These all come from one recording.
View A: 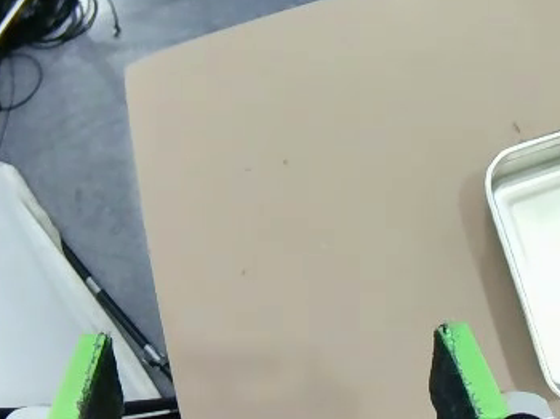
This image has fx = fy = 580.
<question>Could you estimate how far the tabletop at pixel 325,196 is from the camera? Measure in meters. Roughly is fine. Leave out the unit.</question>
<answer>0.46</answer>
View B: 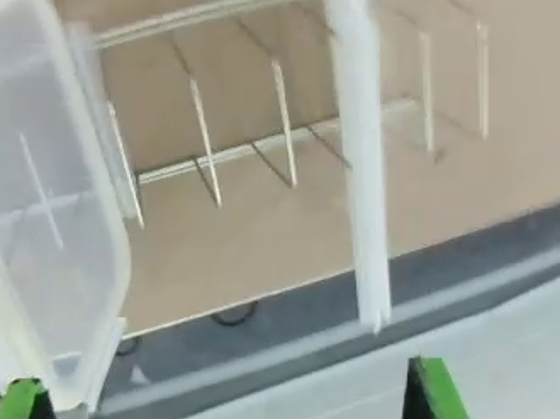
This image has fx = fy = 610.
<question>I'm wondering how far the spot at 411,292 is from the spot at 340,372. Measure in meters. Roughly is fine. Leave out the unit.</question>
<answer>0.31</answer>
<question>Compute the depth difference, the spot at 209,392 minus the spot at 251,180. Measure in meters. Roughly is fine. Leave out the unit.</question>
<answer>1.29</answer>
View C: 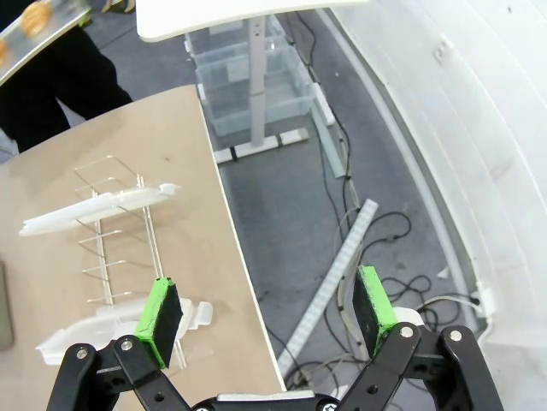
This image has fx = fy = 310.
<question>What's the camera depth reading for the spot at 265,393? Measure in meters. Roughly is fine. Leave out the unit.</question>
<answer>0.38</answer>
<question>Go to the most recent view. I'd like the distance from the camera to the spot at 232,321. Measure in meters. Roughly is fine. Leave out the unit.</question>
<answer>0.41</answer>
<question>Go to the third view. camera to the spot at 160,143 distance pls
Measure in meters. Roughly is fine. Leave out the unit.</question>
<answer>0.48</answer>
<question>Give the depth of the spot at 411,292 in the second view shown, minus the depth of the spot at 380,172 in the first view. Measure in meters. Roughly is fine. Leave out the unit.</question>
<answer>1.31</answer>
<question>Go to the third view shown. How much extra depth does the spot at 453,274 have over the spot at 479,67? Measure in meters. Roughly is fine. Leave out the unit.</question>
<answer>0.48</answer>
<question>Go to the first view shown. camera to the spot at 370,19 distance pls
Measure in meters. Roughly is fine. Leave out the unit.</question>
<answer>0.49</answer>
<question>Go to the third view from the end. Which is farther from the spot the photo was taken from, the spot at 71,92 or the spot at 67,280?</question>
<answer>spot at 71,92</answer>
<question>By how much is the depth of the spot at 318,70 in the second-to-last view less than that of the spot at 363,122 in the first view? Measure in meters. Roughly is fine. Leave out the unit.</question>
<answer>0.09</answer>
